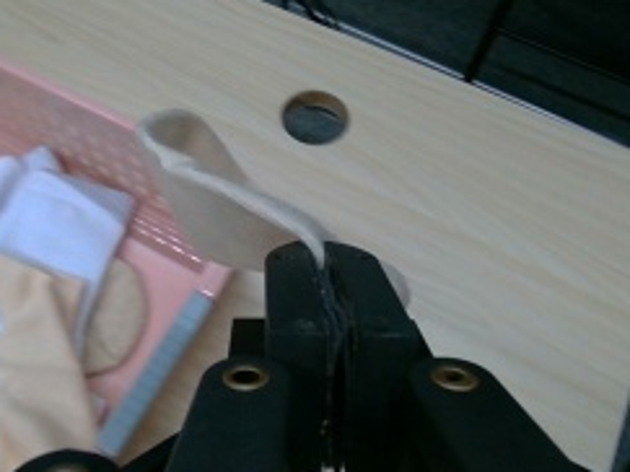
Which of the two, pixel 99,278 or pixel 73,444, is further from the camera?

pixel 99,278

What's the distance to pixel 488,335 from the camera position, in centimetres? Just the number.

34.8

Could you estimate how far pixel 372,250 is from the camera, in centimetres? Just the number.

36.6

